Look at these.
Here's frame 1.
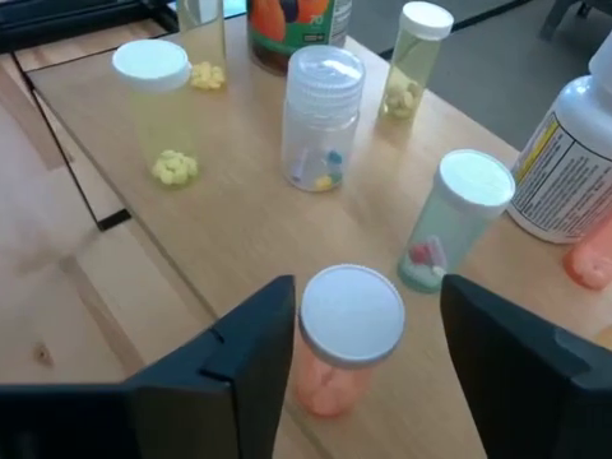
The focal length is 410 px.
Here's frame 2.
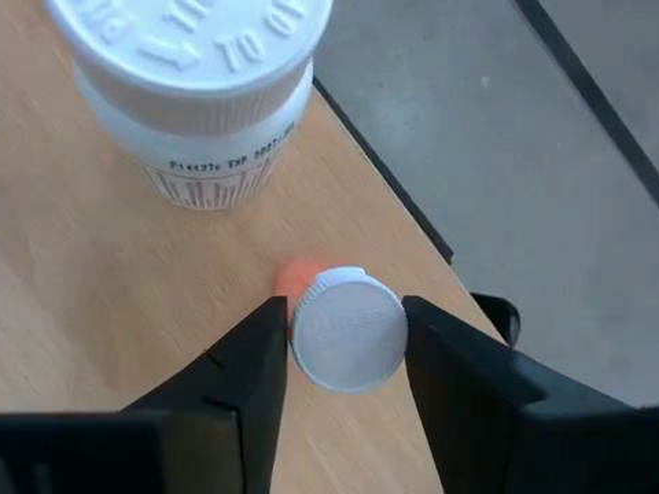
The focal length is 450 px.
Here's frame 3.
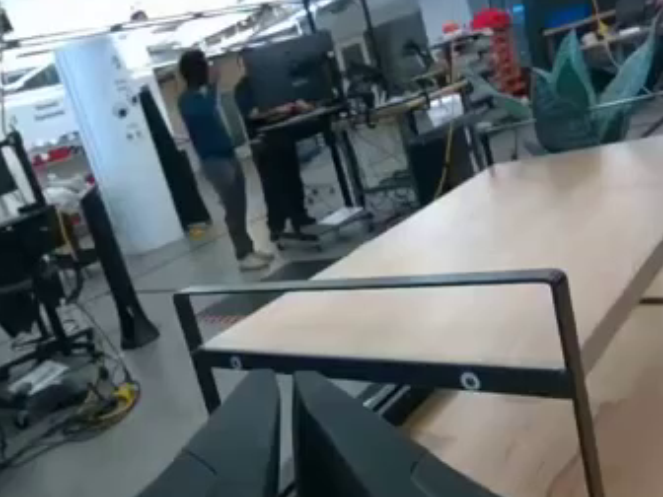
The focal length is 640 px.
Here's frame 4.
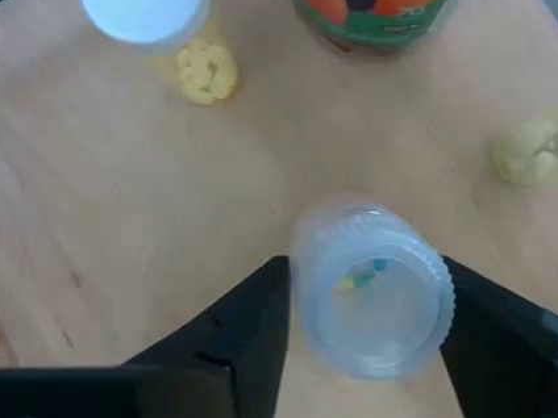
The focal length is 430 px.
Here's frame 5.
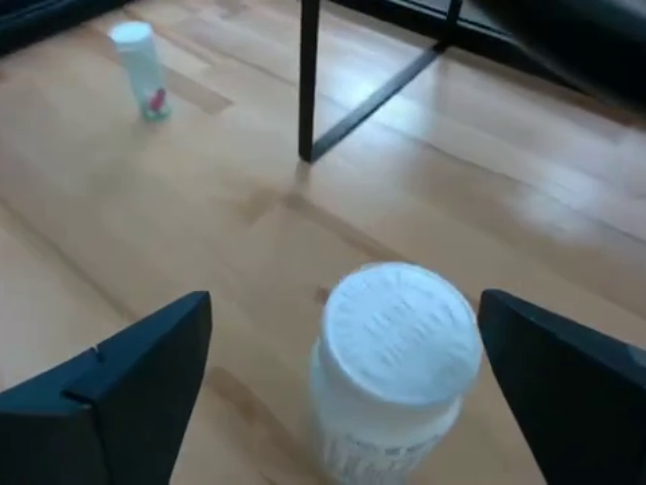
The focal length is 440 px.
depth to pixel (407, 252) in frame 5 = 25 cm.
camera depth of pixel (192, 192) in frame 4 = 15 cm.
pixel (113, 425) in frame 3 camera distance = 223 cm.
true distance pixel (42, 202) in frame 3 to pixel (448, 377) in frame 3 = 251 cm.
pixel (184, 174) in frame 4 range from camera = 15 cm.
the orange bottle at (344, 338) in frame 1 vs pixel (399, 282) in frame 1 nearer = The orange bottle at (344, 338) in frame 1.
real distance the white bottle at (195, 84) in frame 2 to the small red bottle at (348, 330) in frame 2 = 6 cm.
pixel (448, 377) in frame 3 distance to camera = 25 cm.
